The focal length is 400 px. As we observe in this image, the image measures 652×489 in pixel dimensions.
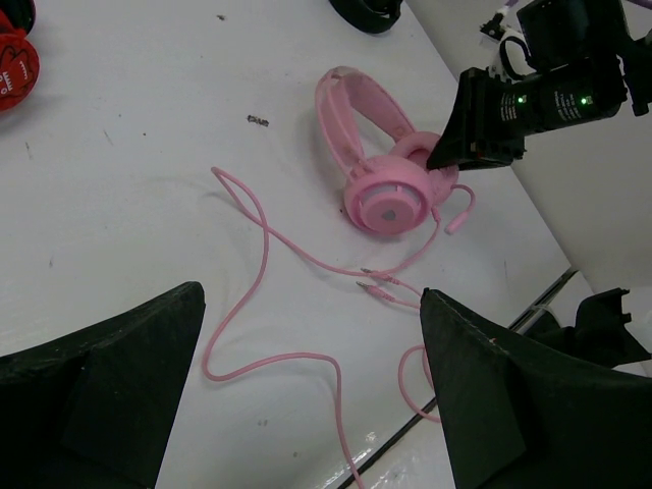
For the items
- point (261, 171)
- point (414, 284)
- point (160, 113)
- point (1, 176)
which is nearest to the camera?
point (1, 176)

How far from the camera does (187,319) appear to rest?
0.133 m

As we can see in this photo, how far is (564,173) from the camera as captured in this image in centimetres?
76.0

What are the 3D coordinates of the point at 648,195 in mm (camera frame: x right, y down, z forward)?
(551, -91, 676)

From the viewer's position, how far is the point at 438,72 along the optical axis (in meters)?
0.825

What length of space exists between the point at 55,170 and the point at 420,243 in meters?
0.428

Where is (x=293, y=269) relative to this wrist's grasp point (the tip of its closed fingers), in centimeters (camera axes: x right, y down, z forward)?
(-2.8, 0.6, 27.6)

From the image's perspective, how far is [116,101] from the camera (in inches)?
15.45

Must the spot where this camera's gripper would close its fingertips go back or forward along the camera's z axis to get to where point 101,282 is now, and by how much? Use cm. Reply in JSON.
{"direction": "forward", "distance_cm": 16.9}

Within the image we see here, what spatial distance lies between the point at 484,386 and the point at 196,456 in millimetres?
285

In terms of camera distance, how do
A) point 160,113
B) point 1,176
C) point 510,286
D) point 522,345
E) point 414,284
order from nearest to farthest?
1. point 522,345
2. point 1,176
3. point 160,113
4. point 414,284
5. point 510,286

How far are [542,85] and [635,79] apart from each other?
0.072 metres

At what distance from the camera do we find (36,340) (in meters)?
0.280

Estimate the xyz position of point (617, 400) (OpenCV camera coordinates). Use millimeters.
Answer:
(35, 19, 48)

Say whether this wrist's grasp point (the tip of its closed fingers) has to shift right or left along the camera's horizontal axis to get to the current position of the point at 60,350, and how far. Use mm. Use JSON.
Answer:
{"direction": "left", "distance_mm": 48}

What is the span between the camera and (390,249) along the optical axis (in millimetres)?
520

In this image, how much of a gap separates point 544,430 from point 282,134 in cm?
47.7

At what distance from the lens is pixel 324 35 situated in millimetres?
647

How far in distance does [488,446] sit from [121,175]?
1.223 ft

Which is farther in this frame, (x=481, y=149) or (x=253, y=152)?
(x=253, y=152)

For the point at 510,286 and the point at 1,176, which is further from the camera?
the point at 510,286

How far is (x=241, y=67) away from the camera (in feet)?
1.675

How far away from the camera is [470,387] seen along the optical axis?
9.7 centimetres

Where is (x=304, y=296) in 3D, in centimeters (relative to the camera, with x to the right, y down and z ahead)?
(-2.3, 5.1, 41.8)

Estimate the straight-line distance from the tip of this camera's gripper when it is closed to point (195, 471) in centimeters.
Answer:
23.3

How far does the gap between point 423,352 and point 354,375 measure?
0.357 ft
